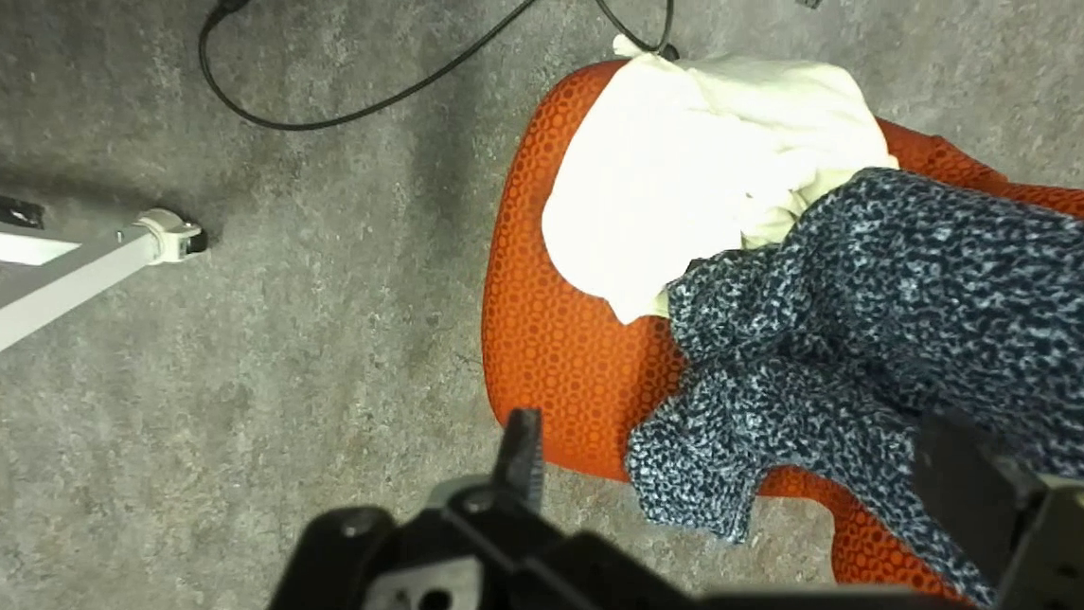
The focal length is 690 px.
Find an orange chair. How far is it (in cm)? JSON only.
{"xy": [570, 397], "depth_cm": 86.4}
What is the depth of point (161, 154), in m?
1.138
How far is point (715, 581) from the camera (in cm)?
168.7
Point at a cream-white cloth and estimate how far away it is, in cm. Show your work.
Location: (684, 179)
Opposite edges: (543, 238), (817, 62)
Span in the image = √((817 − 543)² + (238 − 62)²) = 326 px
Physical span ≈ 34.4 cm
Depth = focal length × physical span / span in the image = 690 × 34.4 / 326 = 72.8 cm
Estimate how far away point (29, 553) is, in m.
1.433
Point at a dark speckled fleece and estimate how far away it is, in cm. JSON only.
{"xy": [1006, 323], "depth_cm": 47.8}
